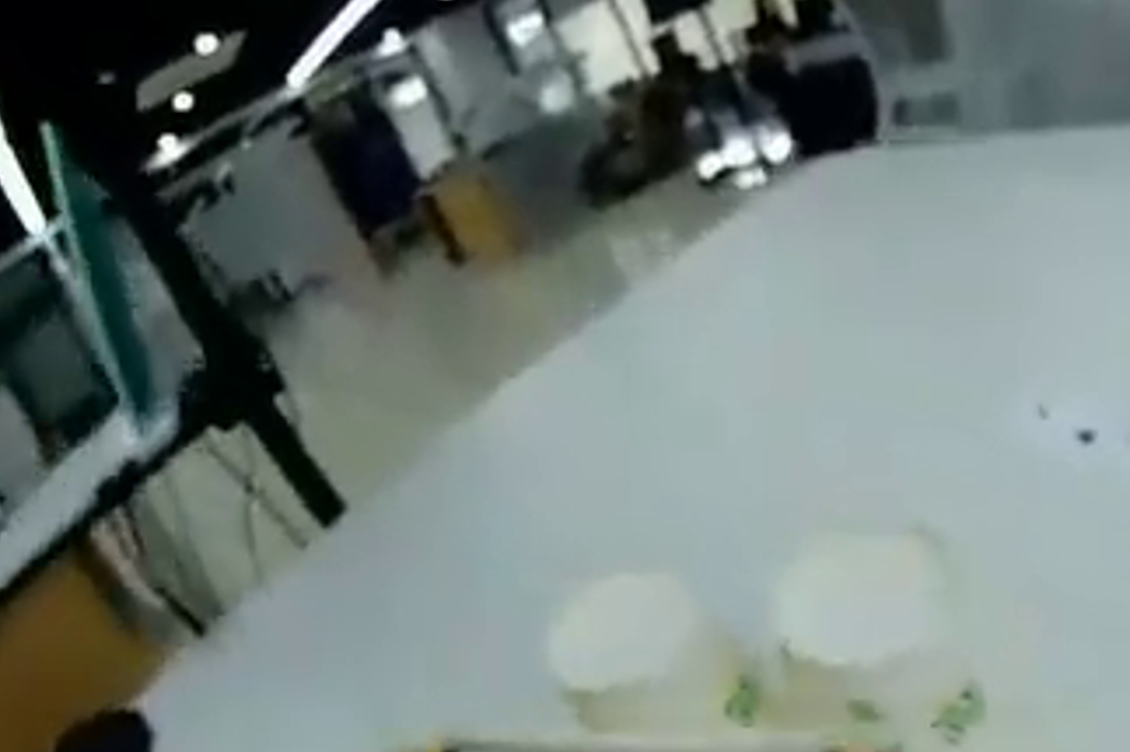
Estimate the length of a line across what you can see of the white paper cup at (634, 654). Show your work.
Real size ≈ 5.6 cm
Opposite edges: (547, 654), (736, 654)
Size in the image = 736 - 547 = 189 px
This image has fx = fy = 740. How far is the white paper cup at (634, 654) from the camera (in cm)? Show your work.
Distance = focal length · real size / size in the image = 740 · 5.6 / 189 = 21.9 cm
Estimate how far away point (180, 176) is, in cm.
446.8
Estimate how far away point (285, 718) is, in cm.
37.7
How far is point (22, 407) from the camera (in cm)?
405.3
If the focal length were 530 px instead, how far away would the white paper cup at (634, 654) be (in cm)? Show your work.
Distance = focal length · real size / size in the image = 530 · 5.6 / 189 = 15.7 cm
